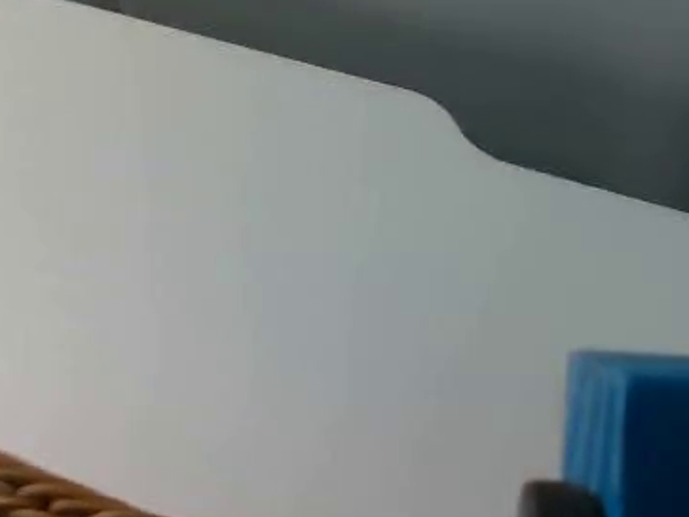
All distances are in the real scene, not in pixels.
### Measure the straight-line distance from pixel [492, 430] to pixel [200, 94].
About 263 millimeters, straight-line.

### From the camera's point of view, is pixel [167, 65] more than 1000 millimeters away?
No.

### If I drew a straight line from pixel [547, 29] to pixel [167, 65], how long would it be?
Approximately 213 millimeters.

